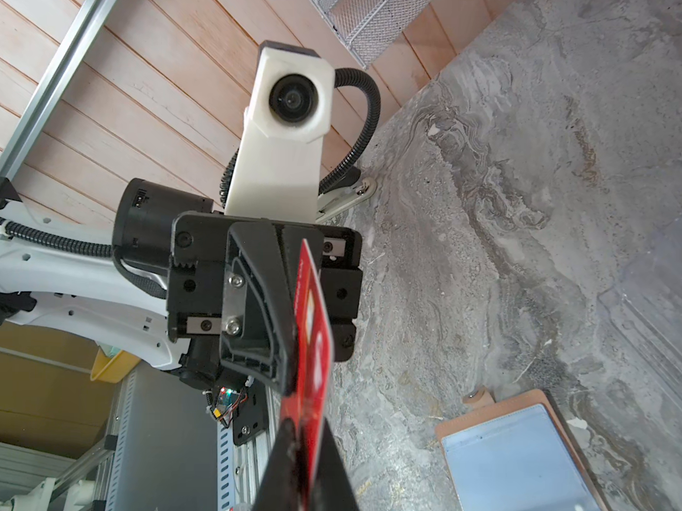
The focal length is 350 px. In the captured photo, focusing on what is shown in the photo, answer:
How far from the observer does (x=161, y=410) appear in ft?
2.296

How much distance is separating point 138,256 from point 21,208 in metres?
0.158

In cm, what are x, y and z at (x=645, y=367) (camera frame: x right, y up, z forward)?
(22.9, -7.8, 29.6)

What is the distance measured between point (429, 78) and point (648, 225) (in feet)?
1.452

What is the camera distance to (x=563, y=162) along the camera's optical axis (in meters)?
0.398

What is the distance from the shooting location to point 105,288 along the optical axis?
10.97 inches

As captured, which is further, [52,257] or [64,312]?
[64,312]

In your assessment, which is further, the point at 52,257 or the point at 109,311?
the point at 109,311

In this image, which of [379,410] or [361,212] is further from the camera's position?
[361,212]

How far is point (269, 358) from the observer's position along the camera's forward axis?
4.64 inches

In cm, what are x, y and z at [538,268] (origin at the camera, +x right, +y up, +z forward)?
(19.3, -1.0, 36.9)

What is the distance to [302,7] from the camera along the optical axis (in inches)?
20.56

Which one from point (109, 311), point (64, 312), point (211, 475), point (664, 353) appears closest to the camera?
point (664, 353)

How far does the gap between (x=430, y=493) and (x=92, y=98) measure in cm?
69.2

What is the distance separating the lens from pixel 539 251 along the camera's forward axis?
0.375 m

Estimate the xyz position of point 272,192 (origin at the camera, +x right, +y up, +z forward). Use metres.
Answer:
(-0.036, 0.031, 0.174)

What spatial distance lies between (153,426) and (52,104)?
0.590m

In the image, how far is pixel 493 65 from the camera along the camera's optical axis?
0.518m

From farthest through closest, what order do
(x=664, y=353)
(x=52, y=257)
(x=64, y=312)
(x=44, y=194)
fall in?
(x=44, y=194), (x=64, y=312), (x=664, y=353), (x=52, y=257)

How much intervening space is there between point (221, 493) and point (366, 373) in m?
0.285

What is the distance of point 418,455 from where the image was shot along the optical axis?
14.42 inches

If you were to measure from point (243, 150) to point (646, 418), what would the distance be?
33.4cm

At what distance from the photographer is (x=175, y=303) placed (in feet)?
0.553
